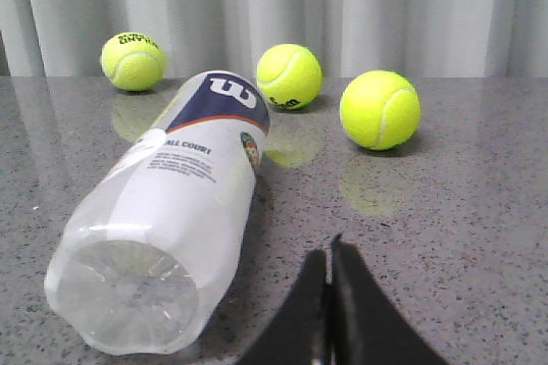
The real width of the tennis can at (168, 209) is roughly 7.0 cm.
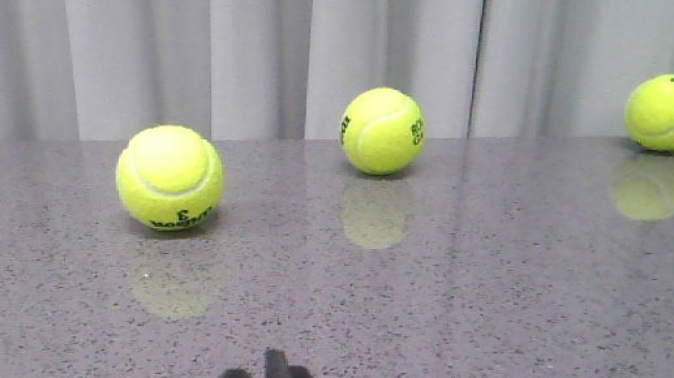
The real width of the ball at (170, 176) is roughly 6.6 cm.
